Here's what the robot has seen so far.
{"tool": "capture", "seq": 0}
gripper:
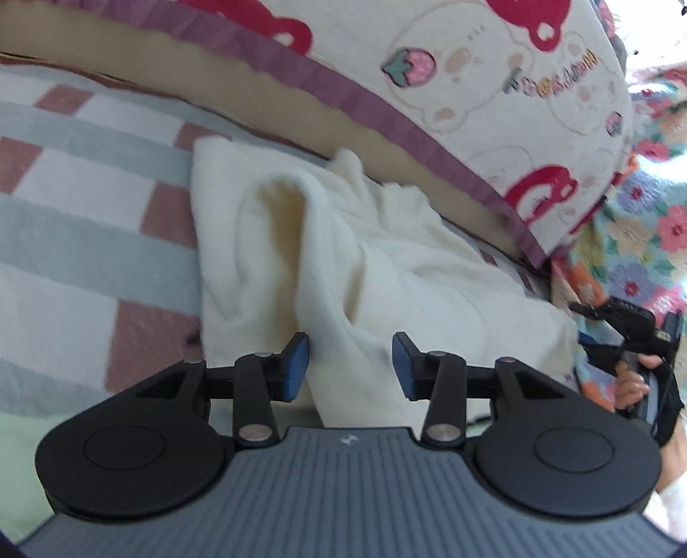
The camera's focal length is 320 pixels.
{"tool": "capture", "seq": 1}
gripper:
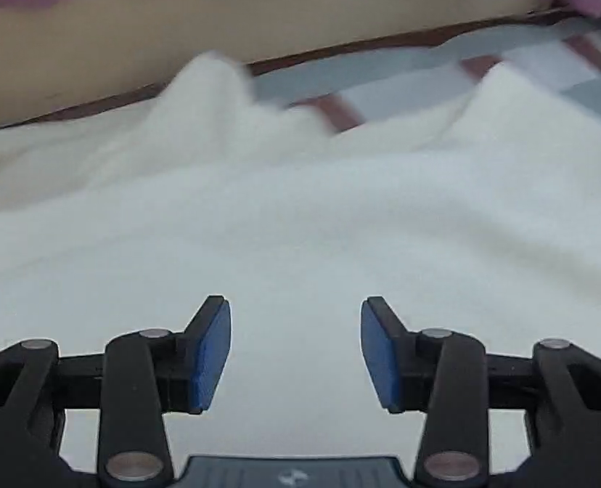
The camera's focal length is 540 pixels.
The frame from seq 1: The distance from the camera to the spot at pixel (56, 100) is 28.8 centimetres.
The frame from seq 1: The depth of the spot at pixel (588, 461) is 6.0 centimetres.
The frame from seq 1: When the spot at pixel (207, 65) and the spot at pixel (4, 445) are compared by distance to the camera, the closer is the spot at pixel (4, 445).
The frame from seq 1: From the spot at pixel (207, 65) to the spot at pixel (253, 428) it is 19.8 centimetres.
